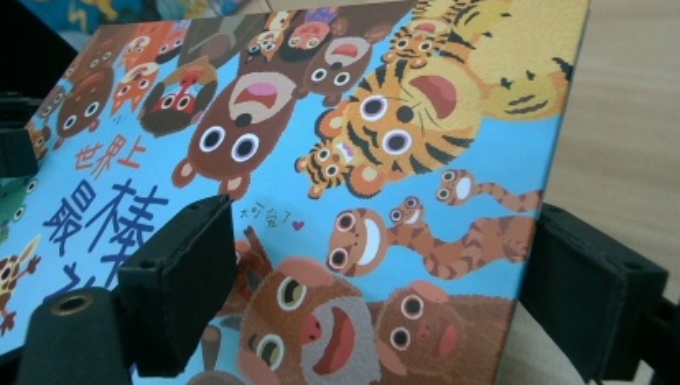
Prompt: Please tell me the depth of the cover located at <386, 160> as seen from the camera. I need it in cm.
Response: 9.0 centimeters

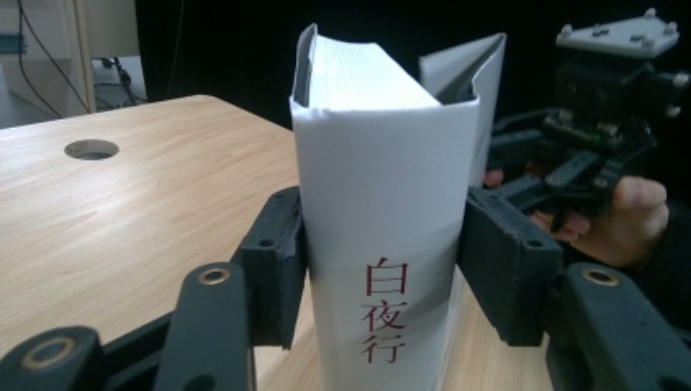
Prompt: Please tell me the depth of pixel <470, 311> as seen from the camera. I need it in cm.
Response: 32.3 centimeters

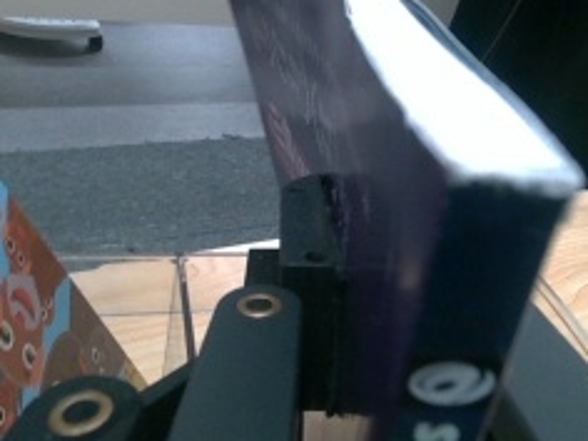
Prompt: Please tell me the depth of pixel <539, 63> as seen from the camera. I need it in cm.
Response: 147.8 centimeters

